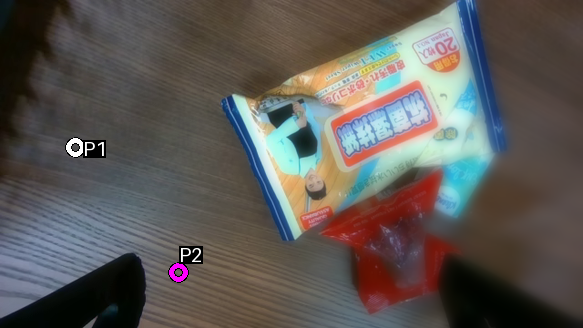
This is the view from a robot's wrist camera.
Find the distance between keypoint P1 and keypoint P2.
147mm
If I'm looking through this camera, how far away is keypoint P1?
248mm
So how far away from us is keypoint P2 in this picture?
288mm
